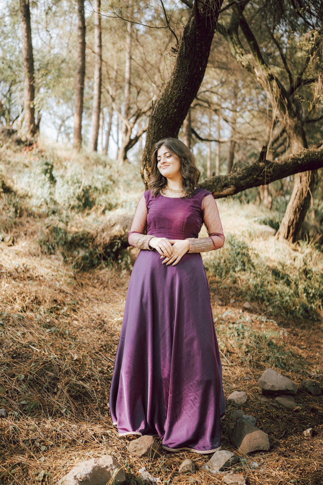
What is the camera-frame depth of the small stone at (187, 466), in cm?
204.7
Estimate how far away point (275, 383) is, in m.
3.041
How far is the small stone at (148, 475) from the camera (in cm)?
197.8
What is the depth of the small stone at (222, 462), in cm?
210.5
